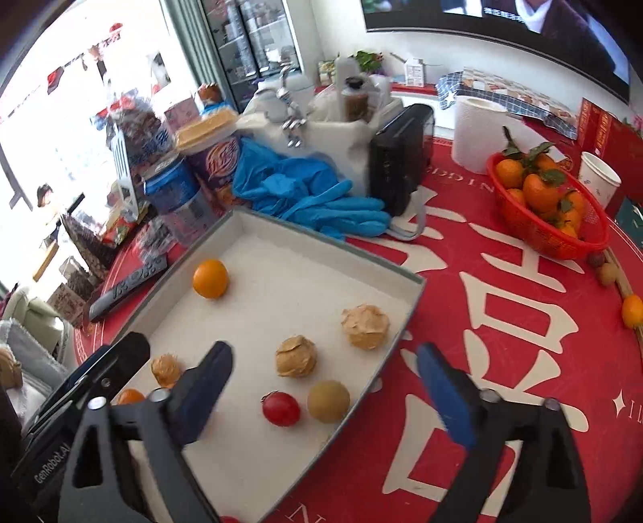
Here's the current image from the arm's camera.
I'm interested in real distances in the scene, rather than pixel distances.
What is the Euclidean distance between pixel [480, 350] and pixel [432, 353]?
=> The distance is about 9.5 centimetres.
Estimate the real-world distance between pixel [338, 260] and pixel [350, 299].
=> About 3.3 centimetres apart.
Along the viewing direction, how far away is pixel [338, 260]?
=> Approximately 20.1 centimetres.
For this image, determine the depth of pixel [155, 379].
=> Its depth is about 17.7 centimetres.
What's the distance to pixel [288, 427] from the camera position?
=> 14.3 centimetres, roughly.
From this vantage point, how far off is pixel [432, 353]?
=> Maybe 9.1 centimetres.
For this photo, is pixel [254, 101] or pixel [480, 350] closer to the camera?
=> Pixel [480, 350] is nearer.
How far off is pixel [350, 299] from whoever took this picture?
=> About 19.5 centimetres.
